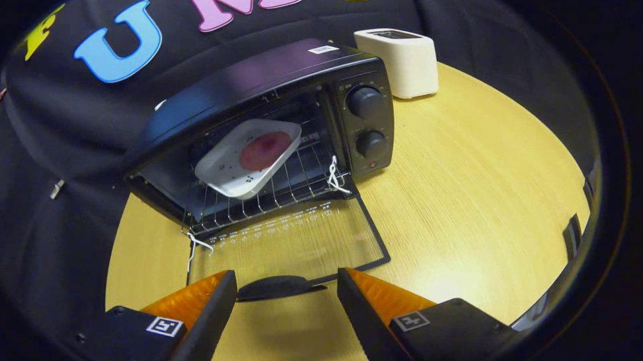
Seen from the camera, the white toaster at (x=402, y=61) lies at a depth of 341 mm.
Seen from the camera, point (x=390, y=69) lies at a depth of 384 mm.
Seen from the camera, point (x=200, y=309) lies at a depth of 78 mm.
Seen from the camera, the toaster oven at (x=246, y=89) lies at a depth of 185 mm.
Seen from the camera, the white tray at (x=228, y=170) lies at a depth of 282 mm.
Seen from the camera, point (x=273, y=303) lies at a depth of 220 mm.
